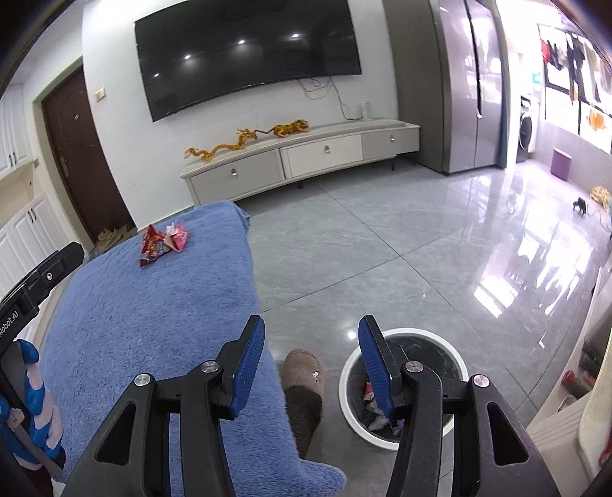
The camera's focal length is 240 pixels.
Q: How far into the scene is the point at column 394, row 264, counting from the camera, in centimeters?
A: about 96.2 centimeters
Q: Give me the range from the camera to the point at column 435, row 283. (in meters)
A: about 0.840 meters
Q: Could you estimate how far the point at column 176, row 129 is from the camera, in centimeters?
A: about 124.9 centimeters
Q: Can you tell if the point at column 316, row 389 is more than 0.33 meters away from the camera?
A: yes
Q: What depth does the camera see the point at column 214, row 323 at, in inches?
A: about 10.6 inches
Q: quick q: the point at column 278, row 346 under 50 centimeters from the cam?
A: no
